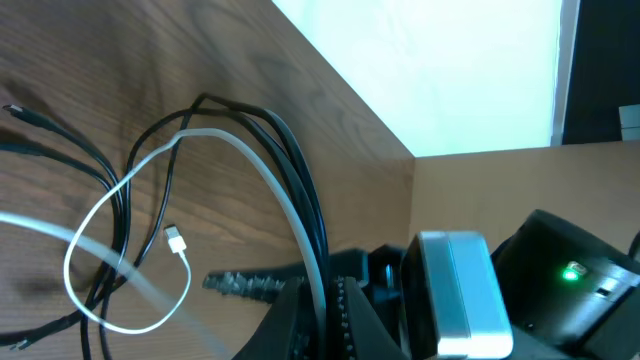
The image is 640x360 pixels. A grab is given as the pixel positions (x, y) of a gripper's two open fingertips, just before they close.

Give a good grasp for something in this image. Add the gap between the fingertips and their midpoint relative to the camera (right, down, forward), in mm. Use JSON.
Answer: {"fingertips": [[179, 111], [227, 151]], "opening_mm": 74, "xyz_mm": [-133, -54, 369]}

